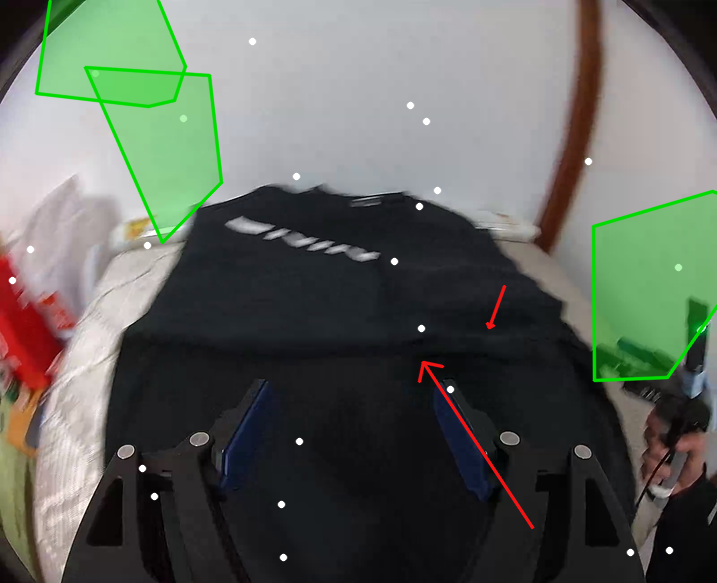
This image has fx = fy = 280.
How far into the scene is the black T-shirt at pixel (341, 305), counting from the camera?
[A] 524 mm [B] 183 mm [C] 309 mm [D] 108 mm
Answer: [C]
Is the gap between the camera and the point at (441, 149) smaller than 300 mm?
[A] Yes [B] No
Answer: [B]
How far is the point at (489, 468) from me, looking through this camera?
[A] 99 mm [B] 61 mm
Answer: [B]
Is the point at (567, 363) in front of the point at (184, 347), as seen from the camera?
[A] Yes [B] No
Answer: [B]
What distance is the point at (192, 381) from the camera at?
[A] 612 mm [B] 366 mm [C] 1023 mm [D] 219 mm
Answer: [D]
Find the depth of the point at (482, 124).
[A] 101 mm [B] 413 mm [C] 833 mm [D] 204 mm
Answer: [B]
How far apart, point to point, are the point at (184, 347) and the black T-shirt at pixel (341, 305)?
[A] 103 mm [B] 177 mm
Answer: [B]
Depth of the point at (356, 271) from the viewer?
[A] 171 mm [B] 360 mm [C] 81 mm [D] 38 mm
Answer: [B]
